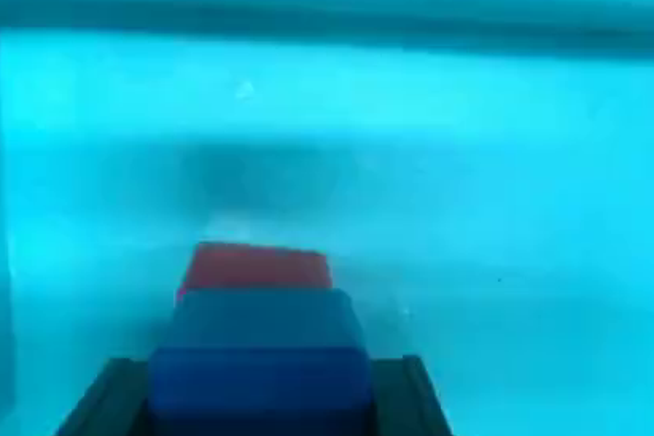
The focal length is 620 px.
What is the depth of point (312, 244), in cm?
23.4
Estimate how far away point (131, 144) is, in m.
0.224
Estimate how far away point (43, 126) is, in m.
0.222
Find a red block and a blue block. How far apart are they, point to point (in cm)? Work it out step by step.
Red block: at (256, 268), depth ~ 20.6 cm
Blue block: at (256, 433), depth ~ 12.4 cm
Gap across the image ~ 2.3 cm
Depth gap = 20.6 - 12.4 = 8.2 cm
Total distance = sqrt(gap across the image**2 + depth gap**2) = sqrt(2.3**2 + 8.2**2) = 8.5 cm
